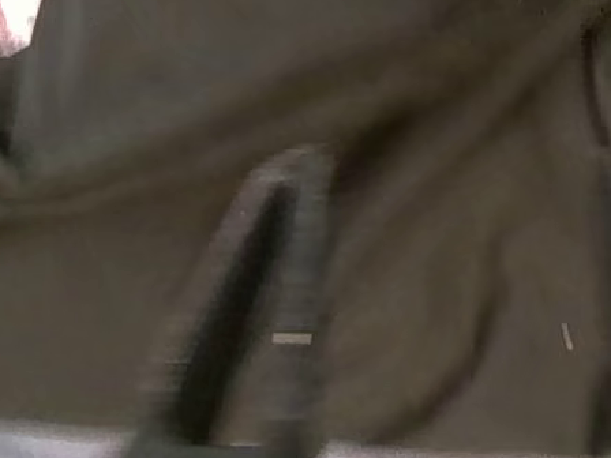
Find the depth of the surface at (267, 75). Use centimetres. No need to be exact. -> 19 cm.
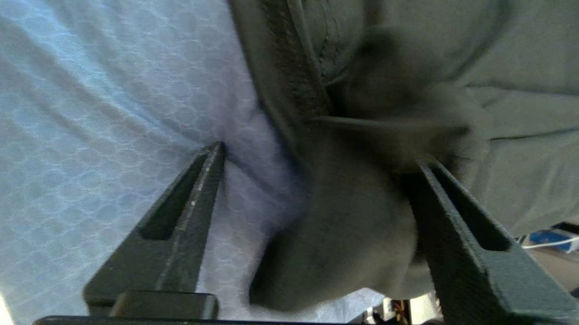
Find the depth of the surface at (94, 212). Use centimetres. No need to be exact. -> 11 cm.
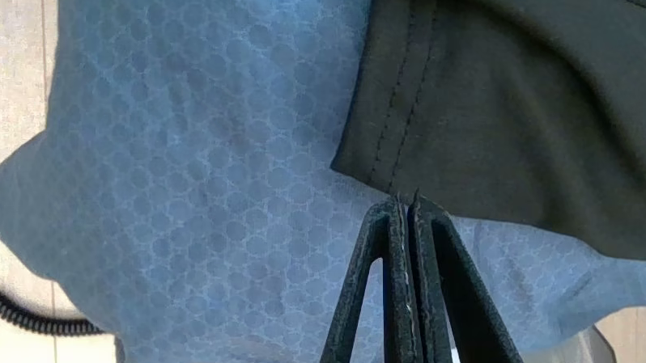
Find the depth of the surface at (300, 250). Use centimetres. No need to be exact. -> 18 cm.
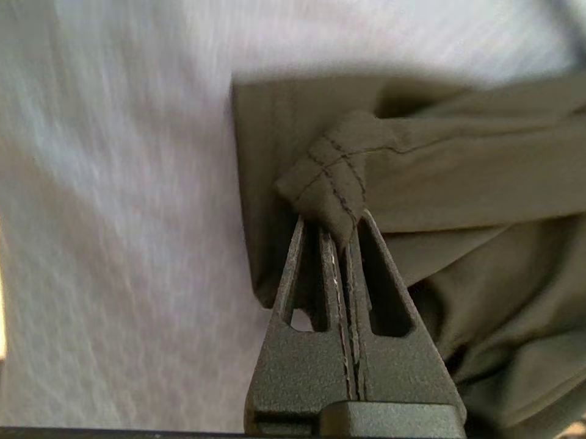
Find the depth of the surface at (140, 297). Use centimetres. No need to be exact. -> 14 cm.
